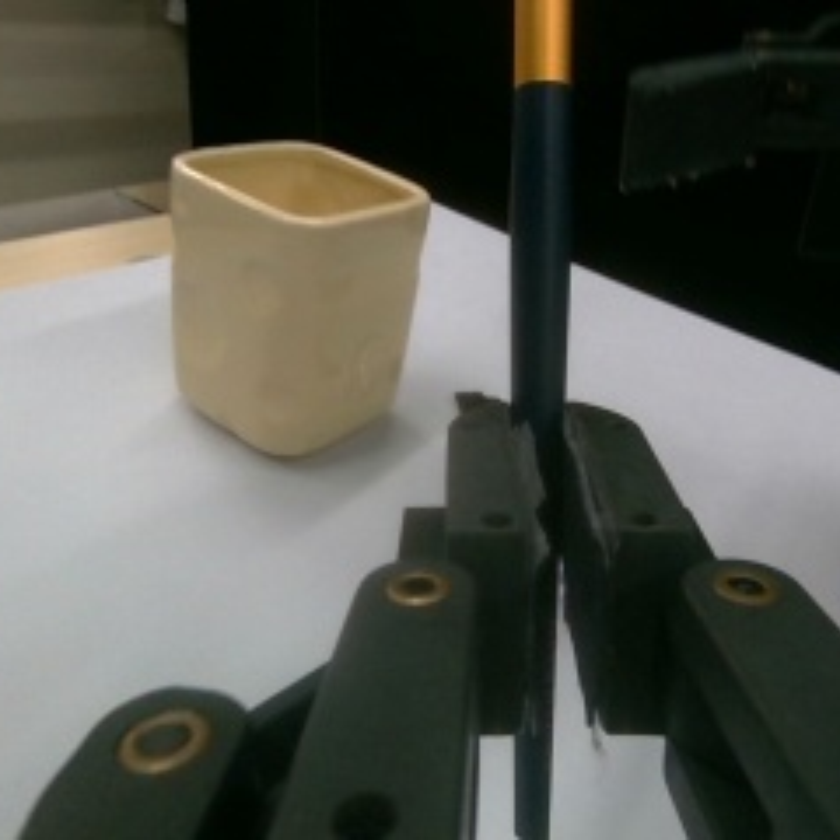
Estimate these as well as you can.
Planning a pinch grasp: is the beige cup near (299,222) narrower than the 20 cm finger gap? Yes
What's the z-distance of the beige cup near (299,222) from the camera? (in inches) It's roughly 10.4 in from the lens.
